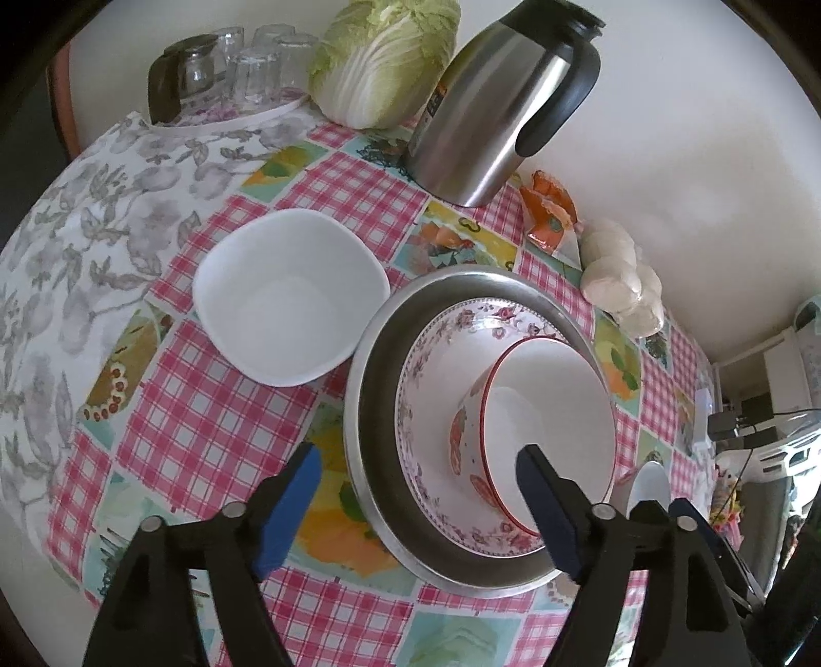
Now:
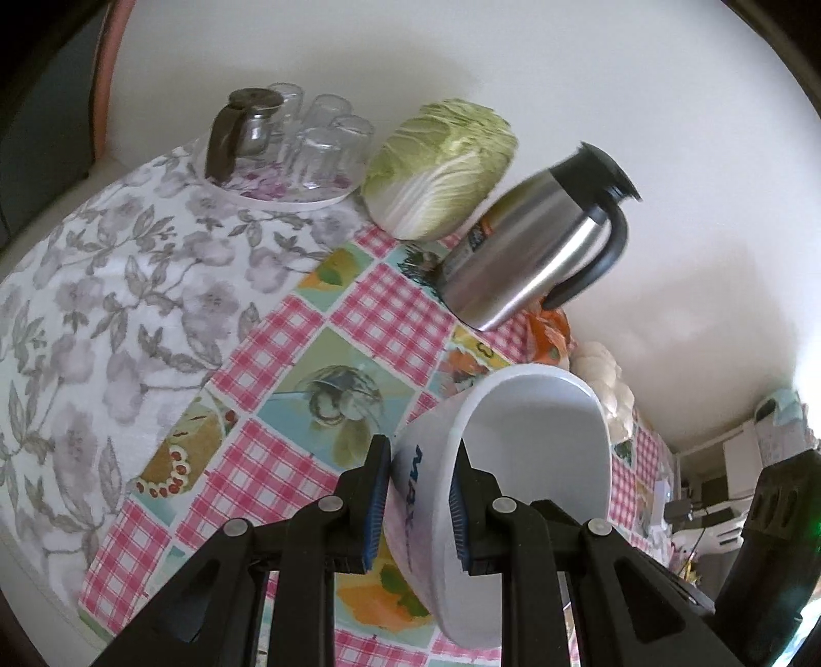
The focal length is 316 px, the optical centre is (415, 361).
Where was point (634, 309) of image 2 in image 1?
[647, 186]
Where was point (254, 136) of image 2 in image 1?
[197, 78]
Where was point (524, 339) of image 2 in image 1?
[519, 217]
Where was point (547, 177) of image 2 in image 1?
[498, 27]
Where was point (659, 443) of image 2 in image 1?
[695, 347]
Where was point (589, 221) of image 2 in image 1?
[558, 61]
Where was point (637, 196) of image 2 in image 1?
[600, 25]
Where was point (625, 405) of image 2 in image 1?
[652, 288]
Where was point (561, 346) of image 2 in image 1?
[564, 218]
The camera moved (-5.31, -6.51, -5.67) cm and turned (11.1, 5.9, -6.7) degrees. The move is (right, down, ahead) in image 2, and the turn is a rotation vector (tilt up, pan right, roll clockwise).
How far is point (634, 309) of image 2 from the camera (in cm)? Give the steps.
Same point in image 1: (647, 186)
Lens distortion: too large to triangulate
Depth by eye ≈ 49.0 cm
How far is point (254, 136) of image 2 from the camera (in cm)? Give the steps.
Same point in image 1: (197, 78)
Lens distortion: too large to triangulate
Depth by eye ≈ 29.9 cm
